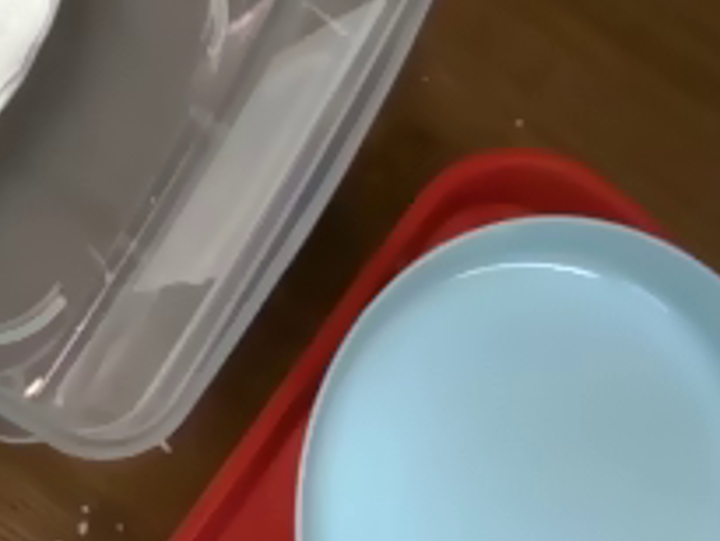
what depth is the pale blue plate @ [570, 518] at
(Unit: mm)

about 379 millimetres

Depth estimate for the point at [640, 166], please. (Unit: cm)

about 42.1 centimetres

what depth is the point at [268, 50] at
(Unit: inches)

about 14.0 inches

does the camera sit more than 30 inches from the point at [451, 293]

no

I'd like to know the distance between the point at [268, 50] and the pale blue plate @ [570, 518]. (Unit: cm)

about 17.1 centimetres

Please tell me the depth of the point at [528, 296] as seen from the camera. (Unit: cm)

about 38.5 centimetres

